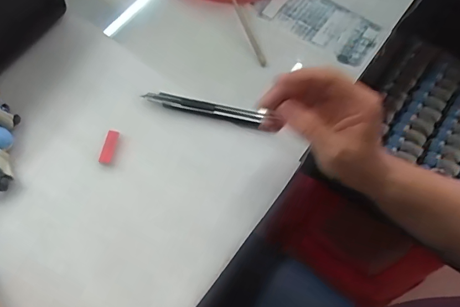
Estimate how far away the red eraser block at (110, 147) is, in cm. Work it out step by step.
Edges: (115, 130), (104, 165)
True size ≈ 3.7 cm
Size in the image = √((115 − 104)² + (165 − 130)²) = 37 px
Focal length ≈ 410 px
Depth = focal length × true size / size in the image = 410 × 3.7 / 37 = 41.0 cm
